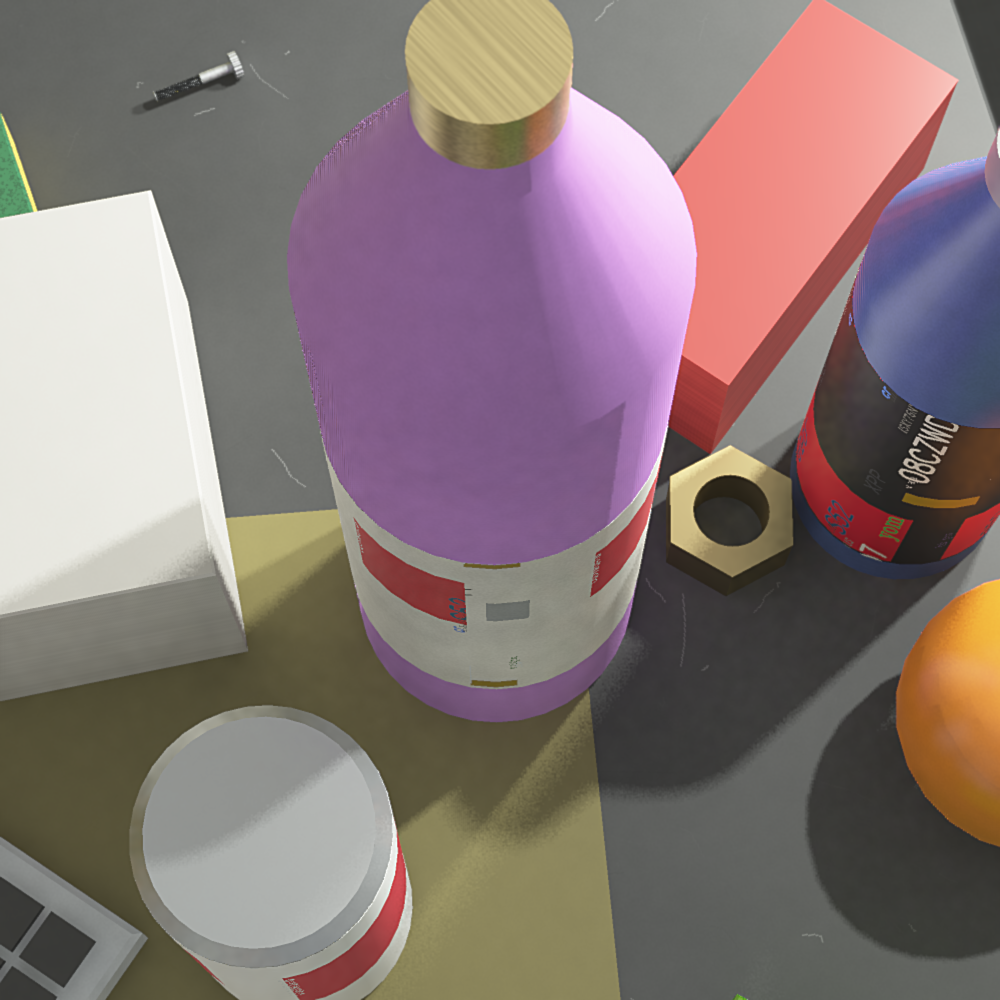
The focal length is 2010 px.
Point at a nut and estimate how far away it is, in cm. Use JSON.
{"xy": [744, 487], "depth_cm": 65.0}
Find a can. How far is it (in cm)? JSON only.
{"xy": [273, 856], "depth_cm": 49.8}
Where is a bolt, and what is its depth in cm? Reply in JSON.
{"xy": [203, 77], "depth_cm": 71.1}
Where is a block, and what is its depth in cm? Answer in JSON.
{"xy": [793, 200], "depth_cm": 63.6}
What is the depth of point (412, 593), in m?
0.529
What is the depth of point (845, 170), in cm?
64.0
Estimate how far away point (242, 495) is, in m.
0.663
